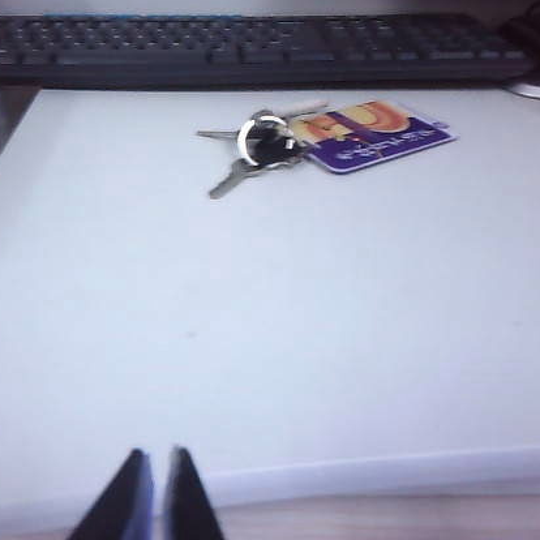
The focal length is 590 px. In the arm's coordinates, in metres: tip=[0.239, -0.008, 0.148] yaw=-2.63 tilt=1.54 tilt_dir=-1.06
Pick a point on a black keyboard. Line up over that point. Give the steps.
Black keyboard: at (51, 51)
Where the gripper would land: below the picture
Error right in the picture: about -0.121 m
Error up in the picture: about 0.393 m
Picture right, in the arm's axes = (cos(yaw), sin(yaw)) = (cos(-2.63), sin(-2.63)) = (-0.872, -0.490)
Picture up, in the arm's axes = (-sin(yaw), cos(yaw)) = (0.490, -0.872)
Move = error right * picture right + error up * picture up = -0.121 * (-0.872, -0.490) + 0.393 * (0.490, -0.872) = (0.298, -0.283) m
Goal = tip + move = (0.239, -0.008) + (0.298, -0.283) = (0.537, -0.291) m
Length of the move = sqrt(0.298^2 + (-0.283)^2) = 0.411 m
Lined up already (within 0.02 m)? 0.411 >= 0.02, so no
